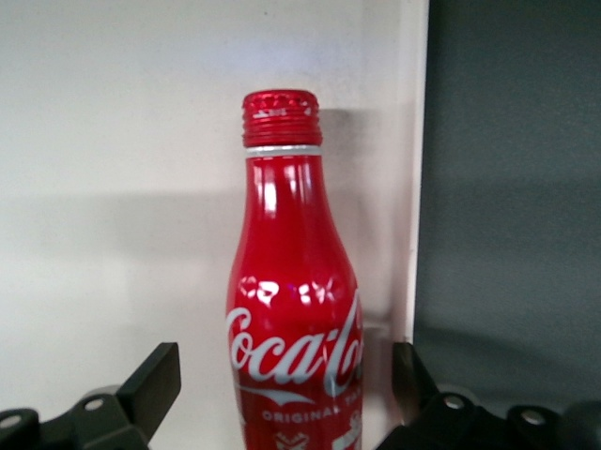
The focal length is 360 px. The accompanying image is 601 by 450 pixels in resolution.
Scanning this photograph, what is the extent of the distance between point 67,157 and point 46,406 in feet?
0.50

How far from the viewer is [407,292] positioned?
165mm

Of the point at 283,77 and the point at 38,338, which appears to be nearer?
the point at 283,77

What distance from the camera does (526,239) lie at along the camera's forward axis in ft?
0.50

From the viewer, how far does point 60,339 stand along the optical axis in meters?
0.21

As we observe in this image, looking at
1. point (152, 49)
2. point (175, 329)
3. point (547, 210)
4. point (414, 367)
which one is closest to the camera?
point (414, 367)

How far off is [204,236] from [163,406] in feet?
0.26

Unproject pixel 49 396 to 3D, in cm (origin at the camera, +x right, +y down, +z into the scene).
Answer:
(-15.4, 10.3, 21.5)

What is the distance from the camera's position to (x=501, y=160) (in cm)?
15.1

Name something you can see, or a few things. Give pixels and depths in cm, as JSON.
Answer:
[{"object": "tray", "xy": [114, 141], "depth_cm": 18.1}, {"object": "bottle", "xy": [293, 309], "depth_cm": 12.2}]

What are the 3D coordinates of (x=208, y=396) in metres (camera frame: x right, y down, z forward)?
(-0.052, 0.092, 0.194)

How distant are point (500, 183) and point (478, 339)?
0.233 feet

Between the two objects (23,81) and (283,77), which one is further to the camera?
(23,81)

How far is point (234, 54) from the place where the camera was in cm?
16.4

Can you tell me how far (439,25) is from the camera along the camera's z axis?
0.15 m

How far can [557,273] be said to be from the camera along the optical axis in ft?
0.50

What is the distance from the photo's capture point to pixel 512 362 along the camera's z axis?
16.2 cm

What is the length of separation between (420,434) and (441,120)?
0.12 meters
